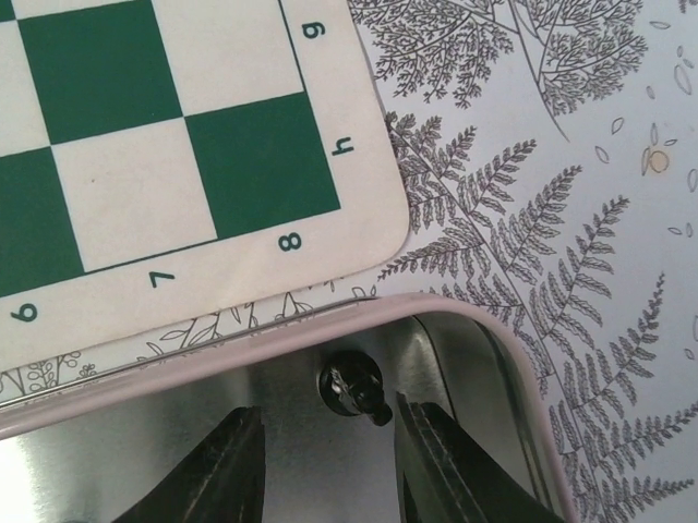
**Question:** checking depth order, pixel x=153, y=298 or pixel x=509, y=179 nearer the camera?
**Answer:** Pixel x=153, y=298.

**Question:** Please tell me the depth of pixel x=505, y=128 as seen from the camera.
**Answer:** About 6.1 inches.

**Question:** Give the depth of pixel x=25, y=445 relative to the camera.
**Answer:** About 4.6 inches.

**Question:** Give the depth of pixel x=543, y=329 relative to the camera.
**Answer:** About 5.9 inches.

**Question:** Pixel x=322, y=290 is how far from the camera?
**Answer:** About 5.4 inches.

